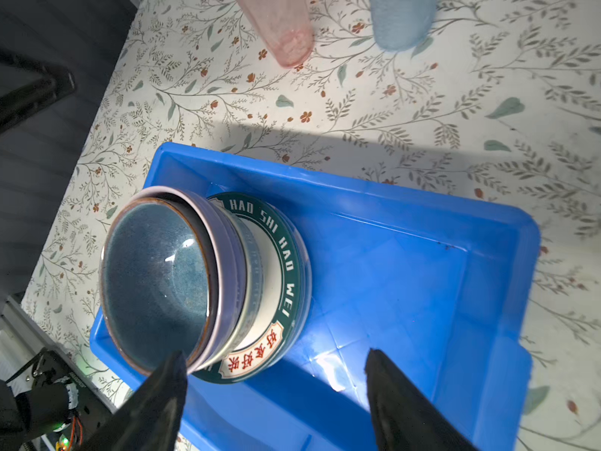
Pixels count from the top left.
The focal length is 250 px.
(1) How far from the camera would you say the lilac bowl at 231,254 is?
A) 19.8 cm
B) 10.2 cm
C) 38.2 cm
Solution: A)
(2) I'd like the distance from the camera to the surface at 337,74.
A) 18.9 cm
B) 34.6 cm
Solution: B)
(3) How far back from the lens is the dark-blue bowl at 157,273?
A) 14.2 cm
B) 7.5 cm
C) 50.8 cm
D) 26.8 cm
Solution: D)
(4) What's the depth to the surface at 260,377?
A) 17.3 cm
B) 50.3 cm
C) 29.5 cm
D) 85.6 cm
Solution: C)
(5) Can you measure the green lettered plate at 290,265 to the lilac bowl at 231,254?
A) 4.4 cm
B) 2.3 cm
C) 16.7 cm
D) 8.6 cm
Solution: D)
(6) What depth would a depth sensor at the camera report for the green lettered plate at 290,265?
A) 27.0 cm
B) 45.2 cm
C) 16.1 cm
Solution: A)
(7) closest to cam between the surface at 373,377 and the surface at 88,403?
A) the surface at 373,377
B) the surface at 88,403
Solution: A)
